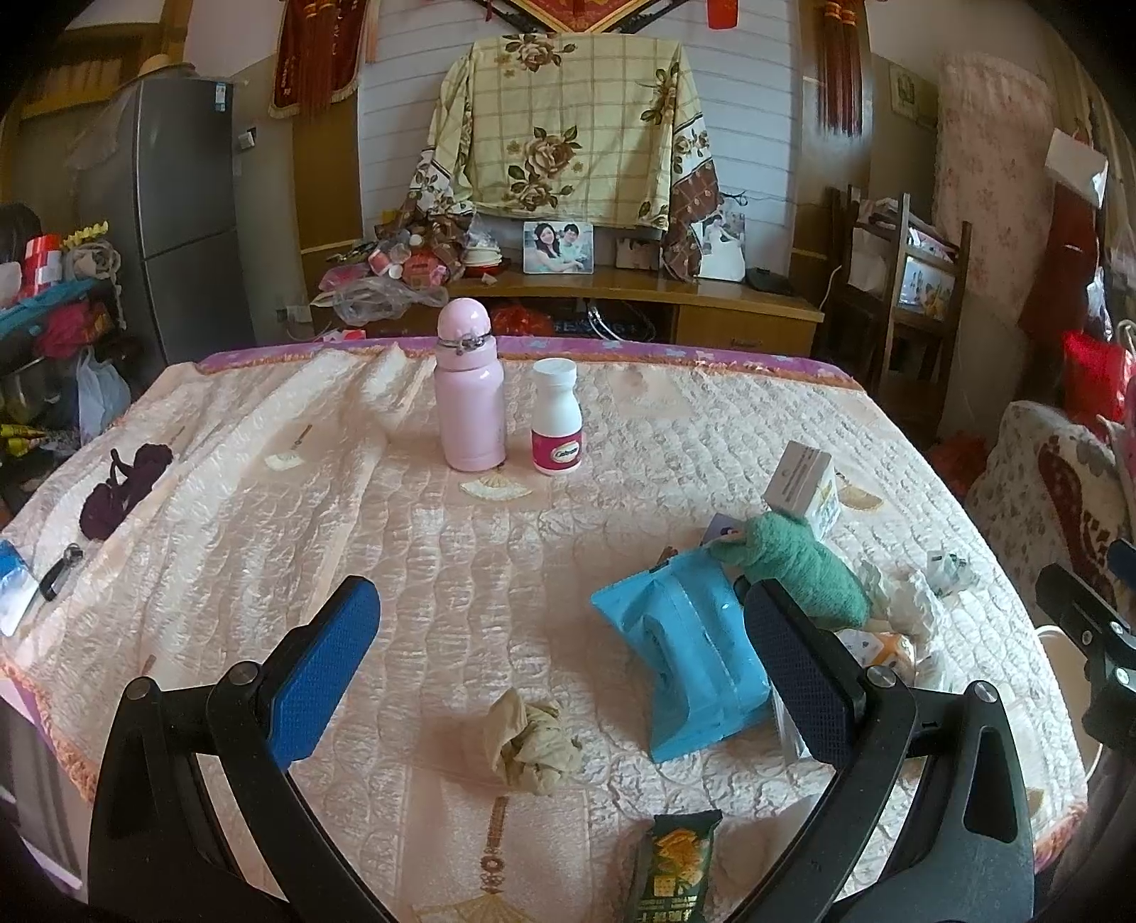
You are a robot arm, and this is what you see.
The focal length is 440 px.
Question: Compute the position of the blue wipes pack relative to the camera in millimeters. Axis convention: x right, y down, z forward.
Answer: (70, 90, 241)

